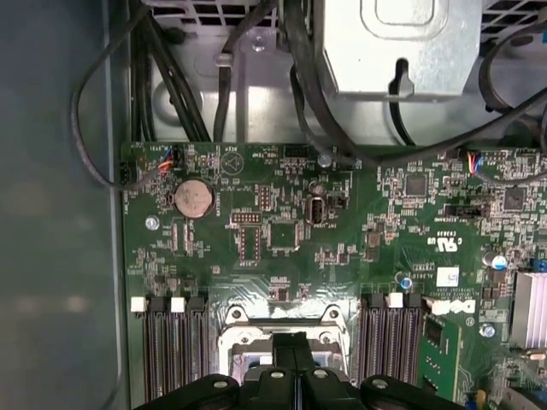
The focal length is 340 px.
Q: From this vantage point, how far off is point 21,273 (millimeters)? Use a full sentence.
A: The distance from the camera to point 21,273 is 112 millimeters.
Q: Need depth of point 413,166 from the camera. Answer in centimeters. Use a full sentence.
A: In camera coordinates, point 413,166 has a depth of 18.9 centimeters.
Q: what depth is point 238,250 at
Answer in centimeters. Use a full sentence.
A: Point 238,250 sits 19.0 centimeters from the camera.
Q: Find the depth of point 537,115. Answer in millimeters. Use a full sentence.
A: Seen from the camera, point 537,115 lies at a depth of 183 millimeters.
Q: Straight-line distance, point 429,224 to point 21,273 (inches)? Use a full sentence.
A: Point 429,224 and point 21,273 sit about 7.5 inches from each other.
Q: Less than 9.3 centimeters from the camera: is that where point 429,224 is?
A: Nope.
